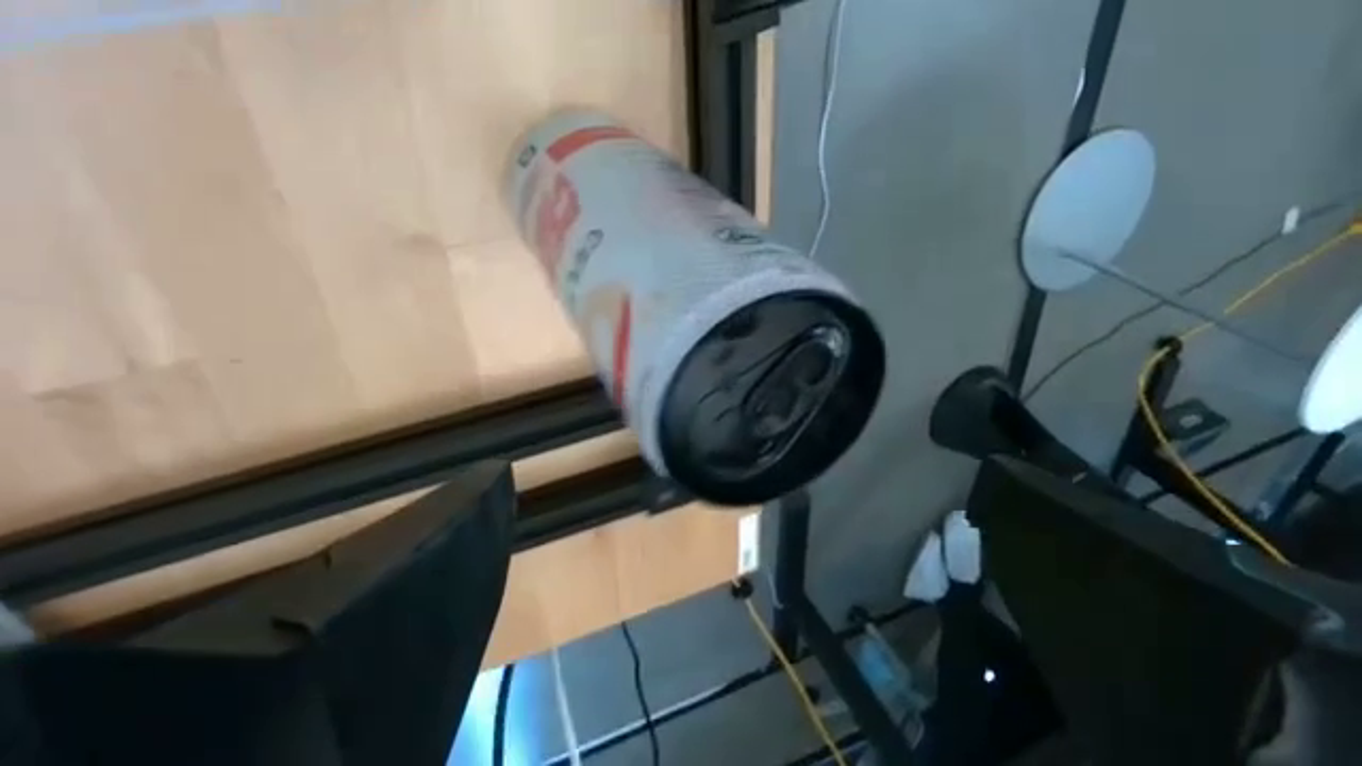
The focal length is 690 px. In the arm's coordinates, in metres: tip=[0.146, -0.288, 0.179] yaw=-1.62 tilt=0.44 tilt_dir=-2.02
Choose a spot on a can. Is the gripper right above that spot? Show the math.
Can: at (735, 347)
Where the gripper would land: (632, 359)
Error right in the image ≈ 0.019 m
Error up in the image ≈ 0.005 m
Image right, in the arm's axes = (cos(yaw), sin(yaw)) = (cos(-1.62), sin(-1.62)) = (-0.049, -0.999)
Image up, in the arm's axes = (-sin(yaw), cos(yaw)) = (0.999, -0.049)
Move = error right × image right + error up × image up = 0.019 × (-0.049, -0.999) + 0.005 × (0.999, -0.049) = (0.004, -0.019) m
New position = tip + move = (0.146, -0.288) + (0.004, -0.019) = (0.150, -0.307) m
Length of the move = √(0.004² + (-0.019)²) = 0.019 m
Lined up (within 0.02 m)? 0.019 < 0.02, so yes
